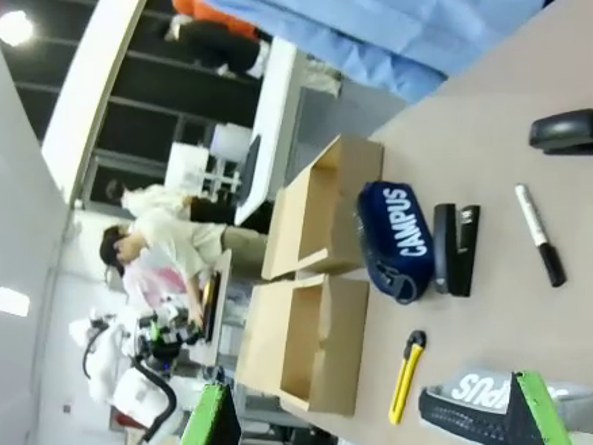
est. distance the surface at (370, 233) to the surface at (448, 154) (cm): 16.6
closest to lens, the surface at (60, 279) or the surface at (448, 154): surface at (448, 154)
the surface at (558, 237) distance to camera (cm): 45.6
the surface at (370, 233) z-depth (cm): 71.4
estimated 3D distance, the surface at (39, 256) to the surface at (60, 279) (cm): 73.6
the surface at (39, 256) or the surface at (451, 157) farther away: surface at (39, 256)
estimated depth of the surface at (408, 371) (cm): 66.8
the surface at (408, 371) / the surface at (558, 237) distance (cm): 31.0
